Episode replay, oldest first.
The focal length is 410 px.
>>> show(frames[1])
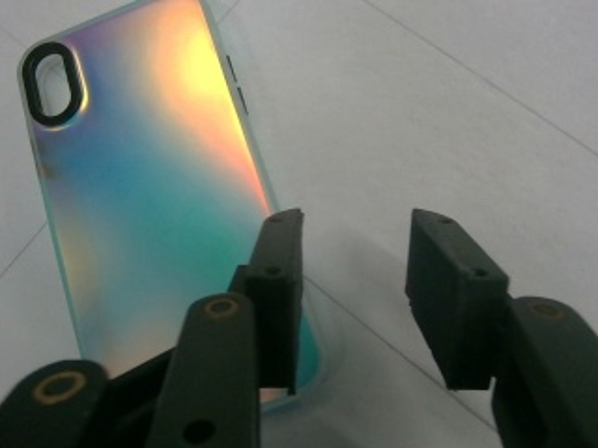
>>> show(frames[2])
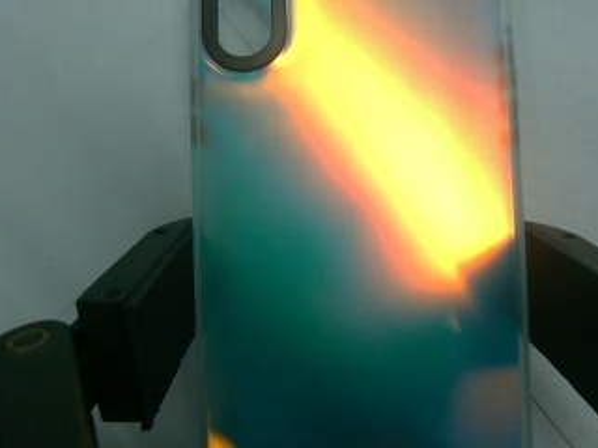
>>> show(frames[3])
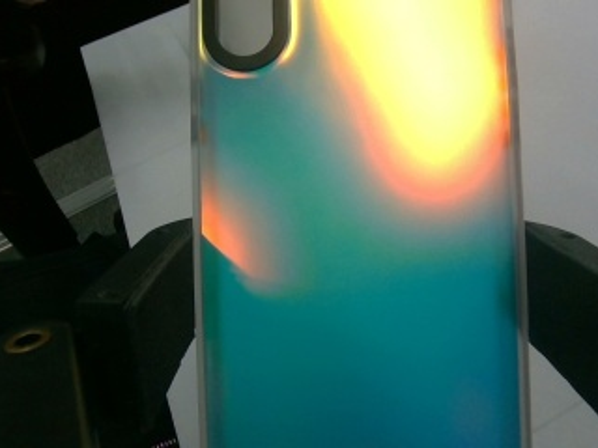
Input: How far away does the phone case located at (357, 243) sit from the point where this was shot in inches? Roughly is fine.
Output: 3
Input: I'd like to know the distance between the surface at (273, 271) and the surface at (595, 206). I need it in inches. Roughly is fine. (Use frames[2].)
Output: 3
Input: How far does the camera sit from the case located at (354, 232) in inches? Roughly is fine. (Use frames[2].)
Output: 3
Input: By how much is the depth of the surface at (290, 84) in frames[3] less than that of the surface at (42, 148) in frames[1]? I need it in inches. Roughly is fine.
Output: 3
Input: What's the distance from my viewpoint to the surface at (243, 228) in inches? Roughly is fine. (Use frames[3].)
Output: 3
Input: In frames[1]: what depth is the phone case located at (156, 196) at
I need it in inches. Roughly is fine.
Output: 6
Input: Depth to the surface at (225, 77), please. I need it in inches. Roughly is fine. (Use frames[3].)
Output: 3
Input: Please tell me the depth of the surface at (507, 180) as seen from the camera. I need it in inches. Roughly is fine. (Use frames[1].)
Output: 5
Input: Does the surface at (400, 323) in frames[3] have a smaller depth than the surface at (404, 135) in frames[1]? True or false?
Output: true
